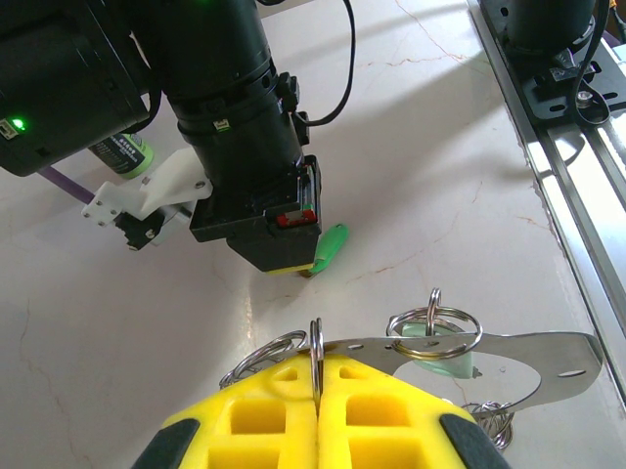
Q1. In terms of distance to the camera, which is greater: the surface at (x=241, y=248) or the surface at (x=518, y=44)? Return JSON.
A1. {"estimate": "surface at (x=518, y=44)"}

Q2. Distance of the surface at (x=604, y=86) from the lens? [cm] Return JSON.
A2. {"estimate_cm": 29.5}

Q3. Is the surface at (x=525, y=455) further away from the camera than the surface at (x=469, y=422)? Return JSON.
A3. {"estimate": true}

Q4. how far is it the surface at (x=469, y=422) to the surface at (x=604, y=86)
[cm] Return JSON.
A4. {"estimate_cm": 33.9}

